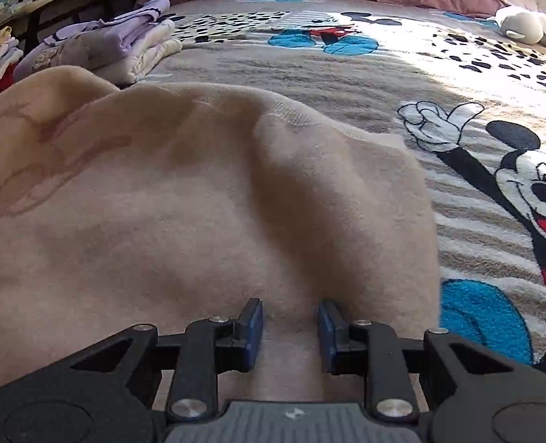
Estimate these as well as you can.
Find the distance between pixel (35, 432) and the camera. Report lengths in centimeters. Leave out the unit. Answer: 4.2
Pixel (313, 95) is how far from the camera? Report lengths in centimeters. Leave out the unit. Answer: 33.0
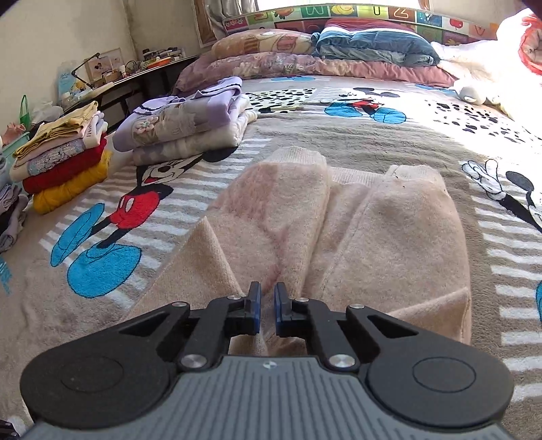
Find the distance between pixel (364, 346) and the camera. Report lengths in centimeters. Leave out the unit. Answer: 6.9
Pixel (412, 381) is how far from the camera? Report lengths in centimeters. Leave out the unit. Answer: 4.5
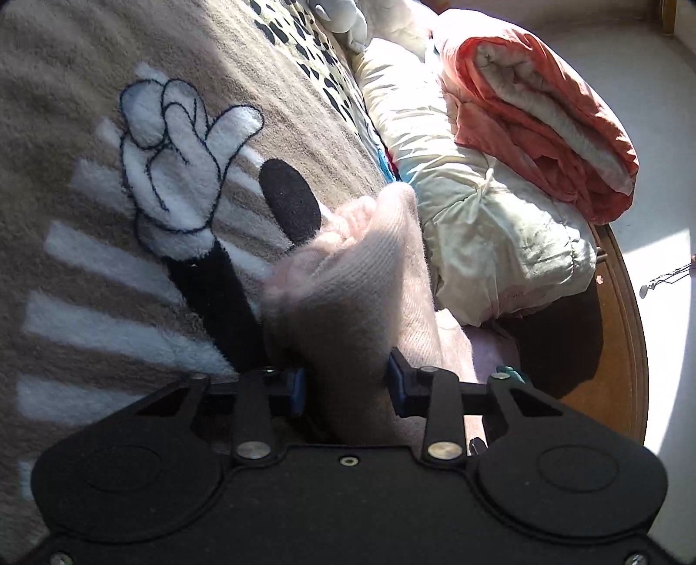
Find the distance between pixel (316, 123) and the camera. Report lengths in centimeters. Leave out the unit. Answer: 27.1
Pixel (167, 164) is how far from the camera? Report lengths in centimeters. Leave out the unit. Answer: 10.9
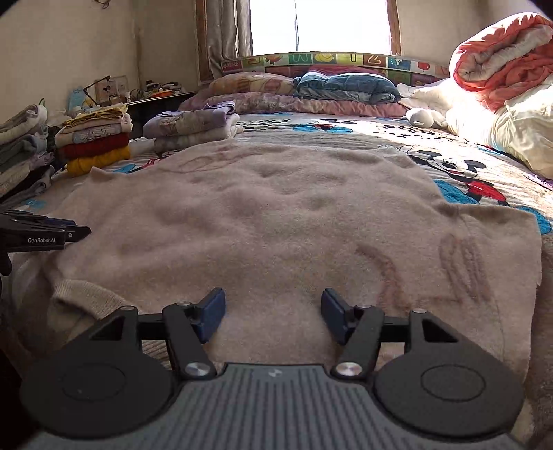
Find the distance between pixel (227, 63) and the camera. Report lengths in centimeters. Leave out the unit. Answer: 158.9
Pixel (416, 185) is how far from the camera? Report lengths in centimeters. Leave out the unit. Answer: 27.6
